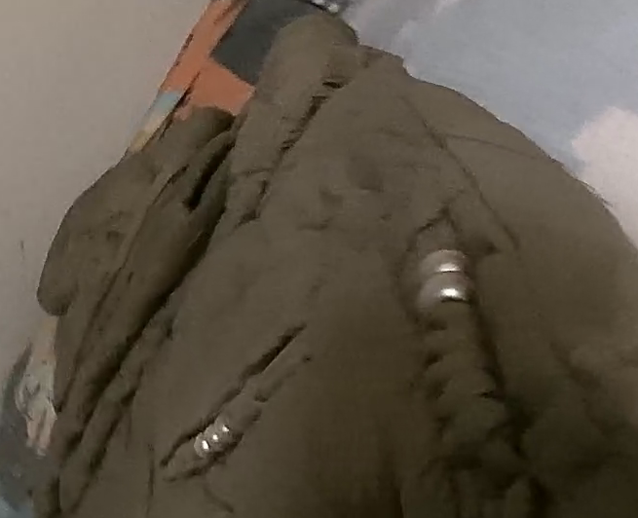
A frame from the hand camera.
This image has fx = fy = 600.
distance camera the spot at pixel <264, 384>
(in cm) approximately 18.3 centimeters
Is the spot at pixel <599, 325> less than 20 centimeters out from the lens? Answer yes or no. yes
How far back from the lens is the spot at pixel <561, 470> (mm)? approximately 90 millimeters
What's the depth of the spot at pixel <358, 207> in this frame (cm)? approximately 19.5 centimeters
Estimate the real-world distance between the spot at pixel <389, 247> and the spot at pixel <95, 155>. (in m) approximately 1.220 meters
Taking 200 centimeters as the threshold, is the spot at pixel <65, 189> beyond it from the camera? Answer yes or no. no
